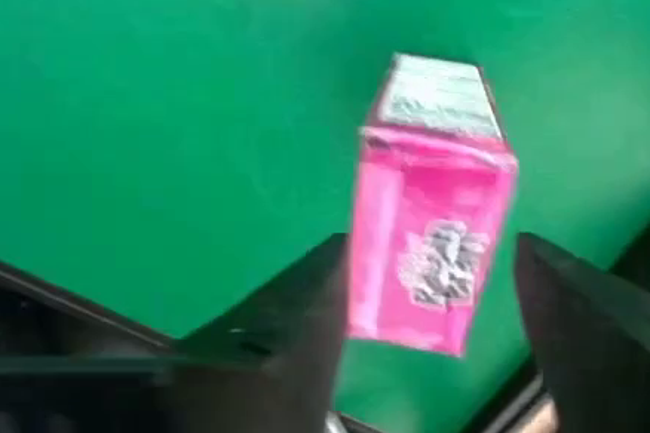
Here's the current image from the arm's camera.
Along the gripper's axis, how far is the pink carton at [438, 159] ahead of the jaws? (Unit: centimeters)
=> Only counting the approach direction, the pink carton at [438, 159] is forward of the fingertip plane by 2.5 centimeters.
